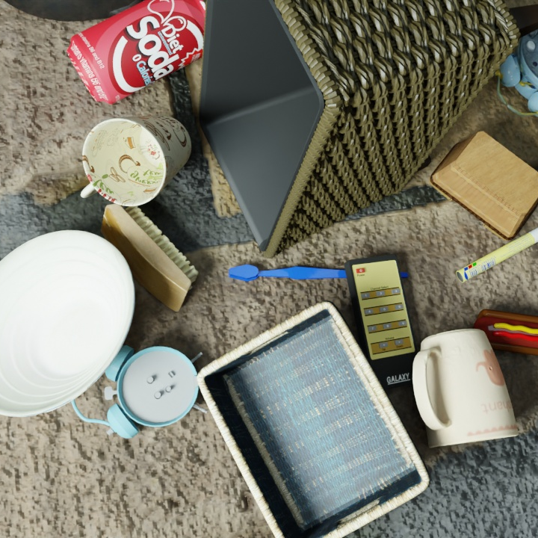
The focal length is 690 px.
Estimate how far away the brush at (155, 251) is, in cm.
67.7
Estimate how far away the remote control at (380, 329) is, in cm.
69.0
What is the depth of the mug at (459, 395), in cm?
65.0
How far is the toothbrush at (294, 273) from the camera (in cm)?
70.8
